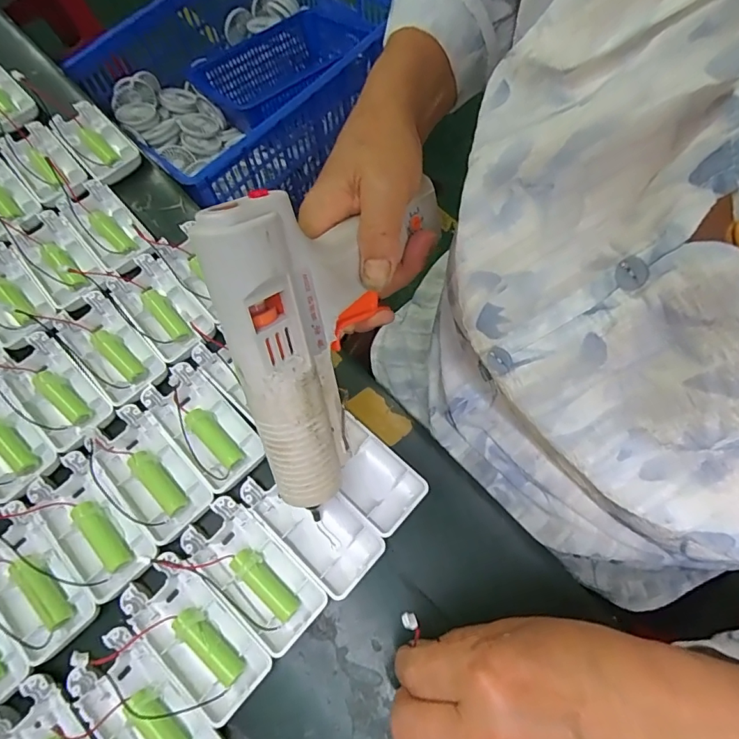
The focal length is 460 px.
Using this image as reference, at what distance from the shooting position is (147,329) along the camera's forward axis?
35.4cm

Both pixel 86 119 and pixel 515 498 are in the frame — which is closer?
pixel 515 498

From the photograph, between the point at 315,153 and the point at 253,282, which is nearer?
the point at 253,282

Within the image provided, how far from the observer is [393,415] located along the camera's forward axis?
32.8 centimetres

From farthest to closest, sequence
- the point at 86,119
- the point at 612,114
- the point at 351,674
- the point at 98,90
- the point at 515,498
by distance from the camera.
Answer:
the point at 98,90 > the point at 86,119 > the point at 515,498 > the point at 351,674 > the point at 612,114

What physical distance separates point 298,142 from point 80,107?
68.8cm

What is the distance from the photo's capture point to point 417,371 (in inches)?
15.85

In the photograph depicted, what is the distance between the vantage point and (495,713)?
0.194 m

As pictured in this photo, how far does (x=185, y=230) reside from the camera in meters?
0.371

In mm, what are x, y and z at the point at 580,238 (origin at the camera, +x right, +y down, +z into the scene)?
(91, -56, 198)

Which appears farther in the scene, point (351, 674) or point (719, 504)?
point (351, 674)

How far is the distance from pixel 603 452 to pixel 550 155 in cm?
13.4

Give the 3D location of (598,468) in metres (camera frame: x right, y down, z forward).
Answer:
(0.108, 0.047, 0.217)

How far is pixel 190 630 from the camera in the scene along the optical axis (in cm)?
27.0

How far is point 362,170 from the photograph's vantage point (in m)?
0.247

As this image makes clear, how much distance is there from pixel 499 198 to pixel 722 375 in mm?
116

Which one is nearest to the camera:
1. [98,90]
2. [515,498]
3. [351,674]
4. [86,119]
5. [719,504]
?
[719,504]

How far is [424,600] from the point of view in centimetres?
29.5

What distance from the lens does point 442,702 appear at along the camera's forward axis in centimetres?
21.0

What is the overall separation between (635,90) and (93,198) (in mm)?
396

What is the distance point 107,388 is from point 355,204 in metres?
0.217

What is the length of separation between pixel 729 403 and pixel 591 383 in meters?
0.053

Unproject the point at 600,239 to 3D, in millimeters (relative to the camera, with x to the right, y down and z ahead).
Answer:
(98, -55, 196)
